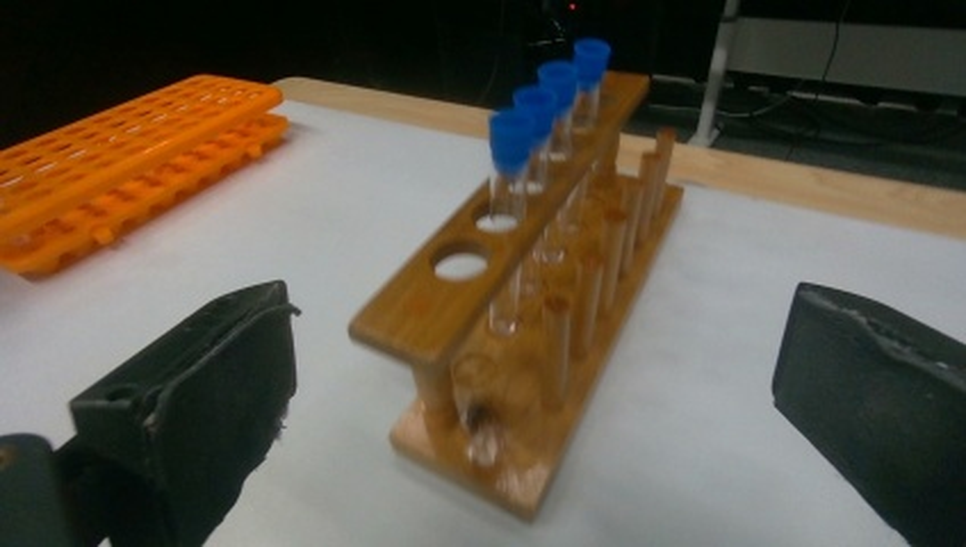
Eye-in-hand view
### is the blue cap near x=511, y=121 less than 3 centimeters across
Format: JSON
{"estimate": true}

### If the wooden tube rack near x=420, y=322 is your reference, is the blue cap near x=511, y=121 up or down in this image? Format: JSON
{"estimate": "up"}

